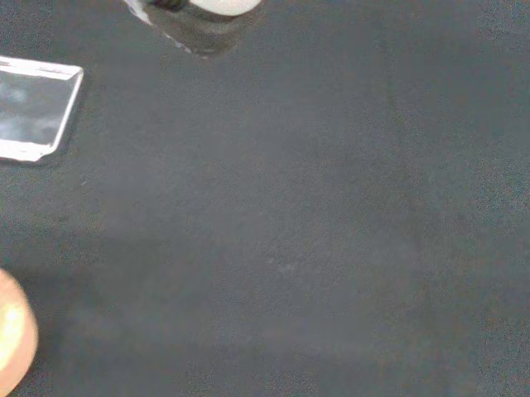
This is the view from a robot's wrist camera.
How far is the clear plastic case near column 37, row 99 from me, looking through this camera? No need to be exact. That's 0.41m.
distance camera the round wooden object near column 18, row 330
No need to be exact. The round wooden object near column 18, row 330 sits about 0.26m away.
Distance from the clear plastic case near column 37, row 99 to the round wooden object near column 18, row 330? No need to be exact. ~0.21m
